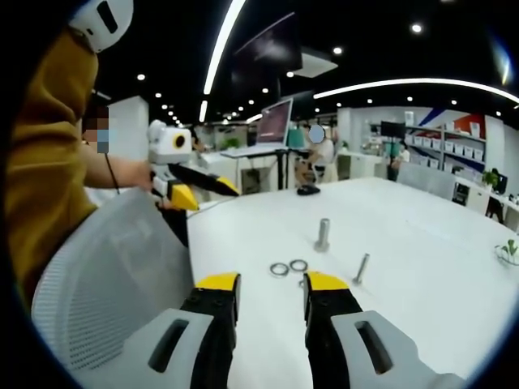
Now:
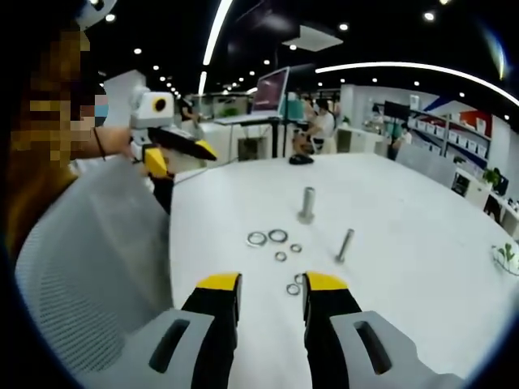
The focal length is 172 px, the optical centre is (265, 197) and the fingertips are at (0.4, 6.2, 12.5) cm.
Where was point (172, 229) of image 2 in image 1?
[193, 262]
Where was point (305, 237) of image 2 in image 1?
[323, 264]
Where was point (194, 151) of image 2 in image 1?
[214, 187]
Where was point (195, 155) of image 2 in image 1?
[217, 192]
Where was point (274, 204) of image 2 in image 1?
[290, 236]
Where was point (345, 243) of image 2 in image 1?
[362, 266]
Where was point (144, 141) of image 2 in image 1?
[168, 177]
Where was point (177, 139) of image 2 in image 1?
[196, 176]
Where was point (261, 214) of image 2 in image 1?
[277, 245]
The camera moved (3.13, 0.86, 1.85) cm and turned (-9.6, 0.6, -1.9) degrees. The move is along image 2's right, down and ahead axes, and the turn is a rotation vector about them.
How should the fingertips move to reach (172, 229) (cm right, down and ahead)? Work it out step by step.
In image 1: (193, 262)
Lens distortion: too large to triangulate
Depth by eye ≈ 28.6 cm
Right of the camera ≈ -17.7 cm
Down from the camera ≈ 6.0 cm
Offset = (right, down, depth) - fingertips = (-17.7, 6.0, 28.6) - (0.4, 6.2, 12.5) = (-18.1, -0.2, 16.1) cm
Between the fingers? no
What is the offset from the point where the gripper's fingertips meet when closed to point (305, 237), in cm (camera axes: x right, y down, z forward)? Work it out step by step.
In image 1: (323, 264)
Lens distortion: too large to triangulate
Depth by eye ≈ 28.1 cm
Right of the camera ≈ 6.7 cm
Down from the camera ≈ 6.6 cm
Offset = (right, down, depth) - fingertips = (6.7, 6.6, 28.1) - (0.4, 6.2, 12.5) = (6.3, 0.4, 15.6) cm
Between the fingers? no
